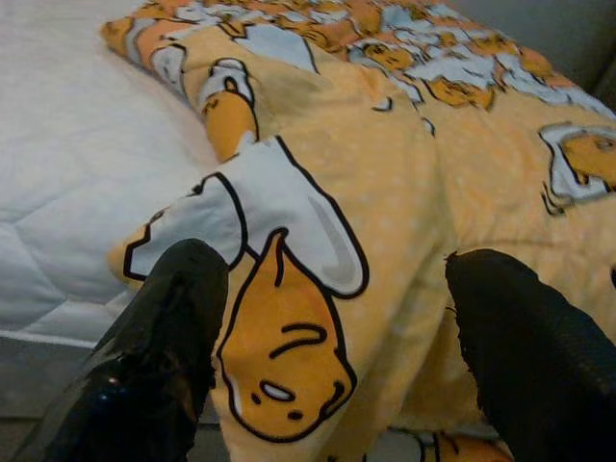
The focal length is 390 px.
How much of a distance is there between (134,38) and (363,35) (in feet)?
1.62

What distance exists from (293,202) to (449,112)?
13.73 inches

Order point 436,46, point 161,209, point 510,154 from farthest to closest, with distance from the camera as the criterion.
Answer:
point 436,46 → point 510,154 → point 161,209

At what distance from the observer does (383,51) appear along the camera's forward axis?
792 millimetres

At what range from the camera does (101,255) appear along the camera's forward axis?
0.37 metres

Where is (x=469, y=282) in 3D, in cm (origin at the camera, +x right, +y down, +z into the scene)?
(3.9, 1.3, 9.5)

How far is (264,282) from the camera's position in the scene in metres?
0.34

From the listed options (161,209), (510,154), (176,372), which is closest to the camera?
(176,372)

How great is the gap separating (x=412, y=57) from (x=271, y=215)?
0.60m

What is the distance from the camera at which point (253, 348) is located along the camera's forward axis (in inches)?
12.88

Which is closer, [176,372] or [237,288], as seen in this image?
[176,372]

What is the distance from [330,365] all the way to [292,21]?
2.681 feet

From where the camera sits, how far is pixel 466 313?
0.314 feet

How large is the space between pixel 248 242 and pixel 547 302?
29.0cm

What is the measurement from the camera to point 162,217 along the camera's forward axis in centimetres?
35.3

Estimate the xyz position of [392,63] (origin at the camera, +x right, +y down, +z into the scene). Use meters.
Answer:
(0.160, -0.315, 0.739)

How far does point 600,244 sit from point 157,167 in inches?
18.89

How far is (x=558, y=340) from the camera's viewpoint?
2.56 inches

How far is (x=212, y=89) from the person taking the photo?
449 mm

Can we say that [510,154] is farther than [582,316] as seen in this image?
Yes

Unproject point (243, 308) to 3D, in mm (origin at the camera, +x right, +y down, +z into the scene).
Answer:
(-56, 69, 342)

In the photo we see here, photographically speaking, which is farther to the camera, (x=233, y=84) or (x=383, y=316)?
(x=233, y=84)

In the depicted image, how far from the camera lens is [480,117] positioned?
56.5 centimetres
